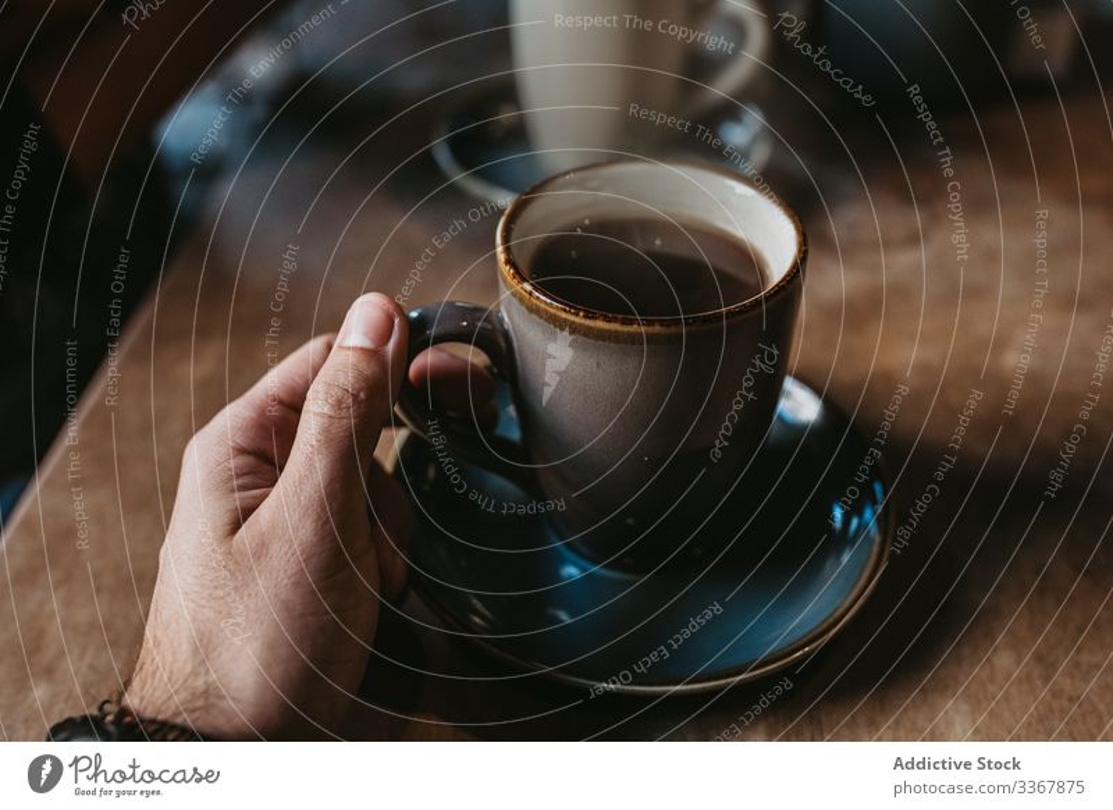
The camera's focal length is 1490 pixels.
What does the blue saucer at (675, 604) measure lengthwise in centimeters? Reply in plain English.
The object referred to as the blue saucer at (675, 604) is roughly 13.8cm long.
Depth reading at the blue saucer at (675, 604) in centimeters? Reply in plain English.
In this image, the depth of the blue saucer at (675, 604) is roughly 42.7cm.
